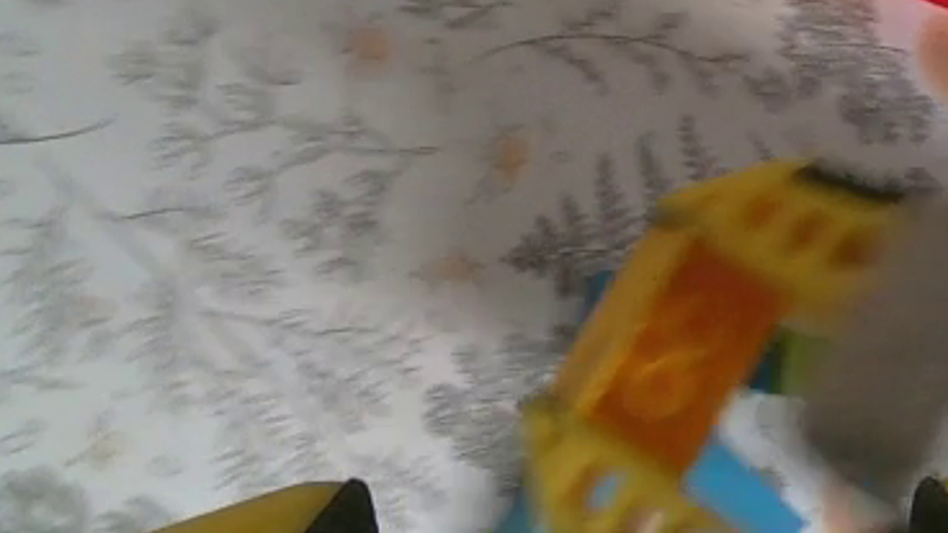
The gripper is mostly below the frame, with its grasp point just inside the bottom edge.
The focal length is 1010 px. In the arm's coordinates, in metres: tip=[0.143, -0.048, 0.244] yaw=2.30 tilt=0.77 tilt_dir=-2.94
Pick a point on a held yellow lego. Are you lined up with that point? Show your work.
Held yellow lego: at (694, 354)
Going straight down, the gripper lands at: (296, 415)
Error right in the image ≈ 0.064 m
Error up in the image ≈ 0.016 m
Image right, in the arm's axes = (cos(yaw), sin(yaw)) = (cos(2.30), sin(2.30)) = (-0.666, 0.746)
Image up, in the arm's axes = (-sin(yaw), cos(yaw)) = (-0.746, -0.666)
Move = error right × image right + error up × image up = 0.064 × (-0.666, 0.746) + 0.016 × (-0.746, -0.666) = (-0.055, 0.037) m
New position = tip + move = (0.143, -0.048) + (-0.055, 0.037) = (0.088, -0.011) m
Distance to move = √((-0.055)² + 0.037²) = 0.066 m
Lined up (within 0.02 m)? 0.066 ≥ 0.02, so no
